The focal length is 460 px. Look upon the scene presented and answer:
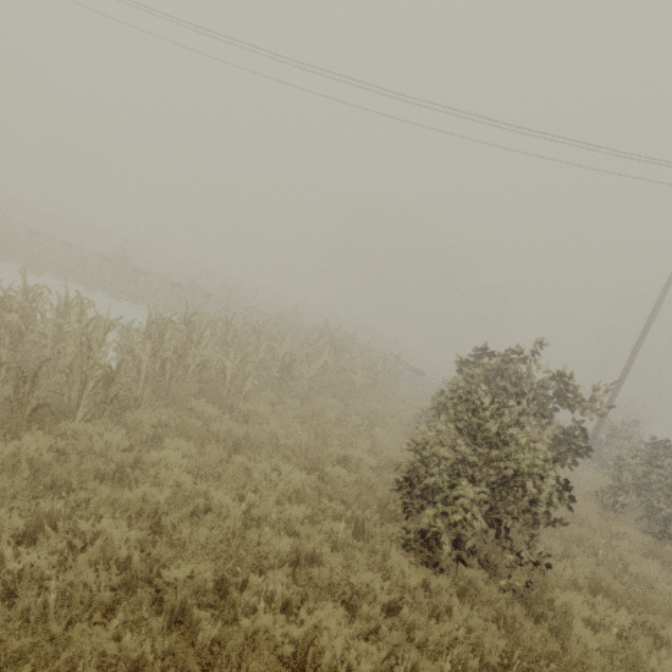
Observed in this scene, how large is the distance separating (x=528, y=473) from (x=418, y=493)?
256 centimetres

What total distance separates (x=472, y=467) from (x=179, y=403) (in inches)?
230

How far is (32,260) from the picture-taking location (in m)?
20.2

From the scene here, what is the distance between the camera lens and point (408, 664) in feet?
13.1

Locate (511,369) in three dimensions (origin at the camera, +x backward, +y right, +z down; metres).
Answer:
(-9.07, 3.56, 0.71)

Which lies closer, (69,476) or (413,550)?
(69,476)

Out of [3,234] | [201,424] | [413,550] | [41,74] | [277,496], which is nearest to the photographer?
[413,550]

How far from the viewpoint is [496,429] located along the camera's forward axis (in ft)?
21.4

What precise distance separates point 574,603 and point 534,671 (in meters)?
1.61

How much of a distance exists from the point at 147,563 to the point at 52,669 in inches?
61.1

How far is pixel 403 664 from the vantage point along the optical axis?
14.2ft

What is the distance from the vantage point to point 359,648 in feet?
14.1

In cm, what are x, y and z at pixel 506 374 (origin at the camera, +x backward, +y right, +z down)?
(-876, 336, 77)

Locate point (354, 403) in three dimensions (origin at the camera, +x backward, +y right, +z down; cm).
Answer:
(-1385, 59, 207)

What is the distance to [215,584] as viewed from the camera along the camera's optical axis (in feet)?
16.0

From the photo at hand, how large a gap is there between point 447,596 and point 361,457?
3.60 meters

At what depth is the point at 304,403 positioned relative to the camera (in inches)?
504

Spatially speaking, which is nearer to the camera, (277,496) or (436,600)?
(436,600)

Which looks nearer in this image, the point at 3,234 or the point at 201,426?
the point at 201,426

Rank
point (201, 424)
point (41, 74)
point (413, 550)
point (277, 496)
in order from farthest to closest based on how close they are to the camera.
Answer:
point (41, 74) > point (201, 424) > point (277, 496) > point (413, 550)
